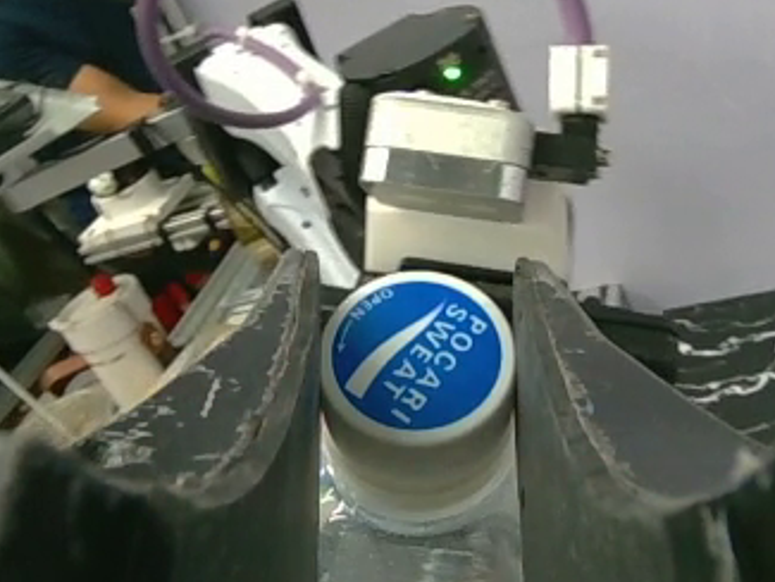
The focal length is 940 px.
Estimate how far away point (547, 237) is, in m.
0.26
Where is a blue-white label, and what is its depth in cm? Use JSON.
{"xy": [420, 347], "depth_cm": 13.0}
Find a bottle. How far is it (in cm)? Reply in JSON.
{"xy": [420, 578], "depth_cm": 14.6}
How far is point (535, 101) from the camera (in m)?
0.83
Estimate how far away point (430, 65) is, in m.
0.31
